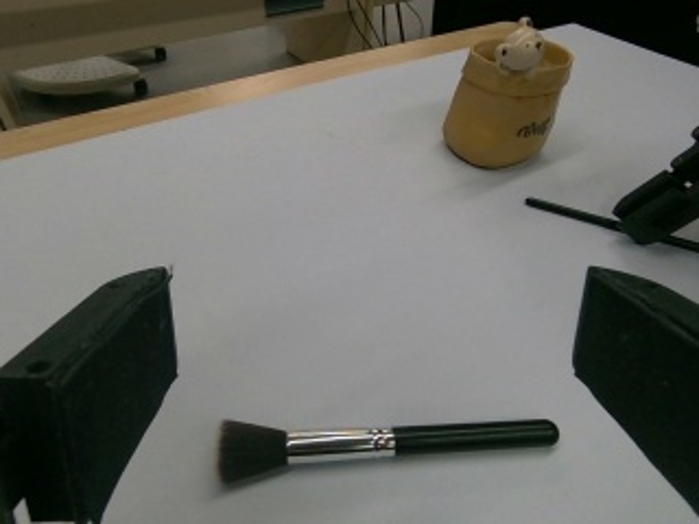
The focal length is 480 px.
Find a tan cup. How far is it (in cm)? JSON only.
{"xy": [503, 103], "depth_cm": 33.6}
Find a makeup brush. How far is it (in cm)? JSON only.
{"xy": [258, 448], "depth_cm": 19.6}
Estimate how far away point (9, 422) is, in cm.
6.1
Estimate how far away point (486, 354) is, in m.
0.24
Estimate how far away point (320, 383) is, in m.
0.23
